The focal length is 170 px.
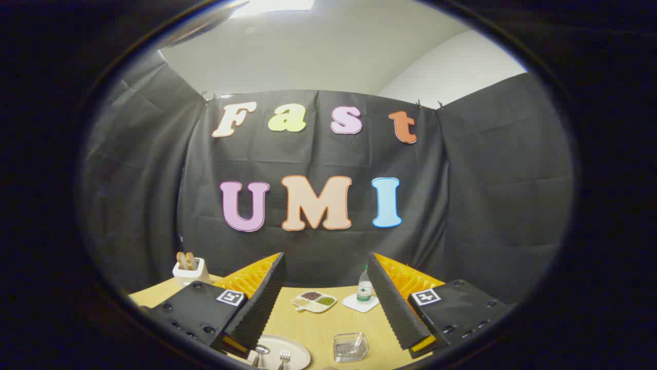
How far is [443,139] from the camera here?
920 mm

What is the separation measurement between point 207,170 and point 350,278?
1099mm

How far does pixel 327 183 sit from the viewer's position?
0.868m

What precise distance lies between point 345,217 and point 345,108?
77.0cm

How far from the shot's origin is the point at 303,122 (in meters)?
0.927

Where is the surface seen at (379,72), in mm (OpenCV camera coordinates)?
(583, -1661, 1477)

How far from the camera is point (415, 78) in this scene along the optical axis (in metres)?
1.156

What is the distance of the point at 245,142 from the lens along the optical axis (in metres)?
0.882

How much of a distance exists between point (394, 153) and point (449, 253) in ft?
2.551

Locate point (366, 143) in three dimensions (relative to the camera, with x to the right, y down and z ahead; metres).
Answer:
(0.200, -0.320, 0.919)

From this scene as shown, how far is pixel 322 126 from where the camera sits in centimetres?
92.1

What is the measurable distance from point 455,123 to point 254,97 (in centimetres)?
141.1

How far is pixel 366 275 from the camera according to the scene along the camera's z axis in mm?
546

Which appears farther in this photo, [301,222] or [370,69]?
[370,69]

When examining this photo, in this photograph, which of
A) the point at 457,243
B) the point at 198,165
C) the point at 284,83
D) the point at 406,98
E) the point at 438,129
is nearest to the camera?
the point at 457,243

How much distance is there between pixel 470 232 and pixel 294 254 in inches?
37.77

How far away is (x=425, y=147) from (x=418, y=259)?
30.97 inches

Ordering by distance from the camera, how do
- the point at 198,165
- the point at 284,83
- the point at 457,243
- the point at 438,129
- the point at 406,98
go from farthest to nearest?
the point at 284,83, the point at 406,98, the point at 438,129, the point at 198,165, the point at 457,243

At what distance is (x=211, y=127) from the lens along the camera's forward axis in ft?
2.877

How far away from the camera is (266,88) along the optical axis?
164.9 centimetres

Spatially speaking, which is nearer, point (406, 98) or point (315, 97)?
point (315, 97)

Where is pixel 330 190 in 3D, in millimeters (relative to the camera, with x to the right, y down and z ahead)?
(-6, -5, 861)
